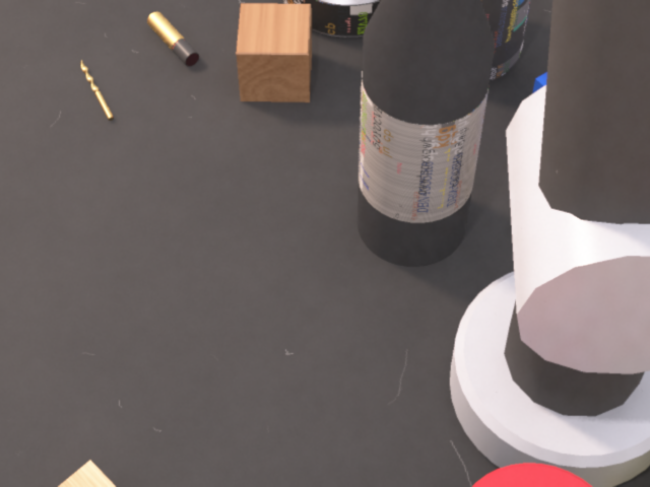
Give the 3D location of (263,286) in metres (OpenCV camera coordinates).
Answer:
(-0.033, 0.023, 0.629)

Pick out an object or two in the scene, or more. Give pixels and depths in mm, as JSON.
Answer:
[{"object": "block", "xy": [274, 52], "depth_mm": 672}, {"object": "battery", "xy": [173, 39], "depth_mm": 721}]

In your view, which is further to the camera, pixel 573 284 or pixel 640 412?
pixel 640 412

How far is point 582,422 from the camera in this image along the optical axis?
0.544 meters

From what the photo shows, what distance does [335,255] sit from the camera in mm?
641

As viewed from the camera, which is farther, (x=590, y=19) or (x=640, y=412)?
(x=640, y=412)

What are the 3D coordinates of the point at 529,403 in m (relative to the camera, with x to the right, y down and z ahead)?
(0.095, 0.074, 0.549)

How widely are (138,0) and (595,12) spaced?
45.5 centimetres

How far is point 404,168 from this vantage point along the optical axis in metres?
0.570

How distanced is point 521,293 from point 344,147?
25.4 cm

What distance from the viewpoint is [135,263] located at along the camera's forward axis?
2.093ft

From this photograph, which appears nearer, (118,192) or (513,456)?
(513,456)

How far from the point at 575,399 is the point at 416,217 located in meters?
0.125

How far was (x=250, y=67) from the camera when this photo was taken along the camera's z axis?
68.1cm

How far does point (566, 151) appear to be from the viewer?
1.360 ft

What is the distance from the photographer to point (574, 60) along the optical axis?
37.9 centimetres

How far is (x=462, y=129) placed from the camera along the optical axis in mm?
552

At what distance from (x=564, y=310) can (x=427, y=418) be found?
154 mm
